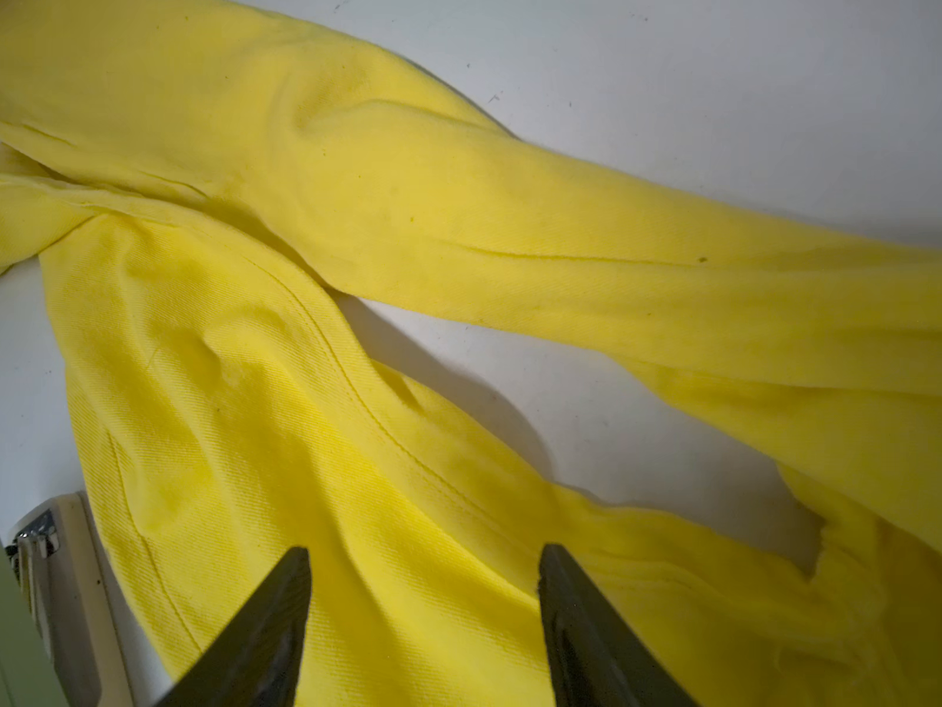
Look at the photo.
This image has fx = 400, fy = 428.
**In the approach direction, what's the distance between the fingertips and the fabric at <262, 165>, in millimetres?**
197 mm

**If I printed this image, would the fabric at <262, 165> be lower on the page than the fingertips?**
no

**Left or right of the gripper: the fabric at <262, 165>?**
left

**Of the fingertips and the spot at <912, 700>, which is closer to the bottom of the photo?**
the spot at <912, 700>

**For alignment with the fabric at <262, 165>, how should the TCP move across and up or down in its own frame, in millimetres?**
left 93 mm, then up 70 mm

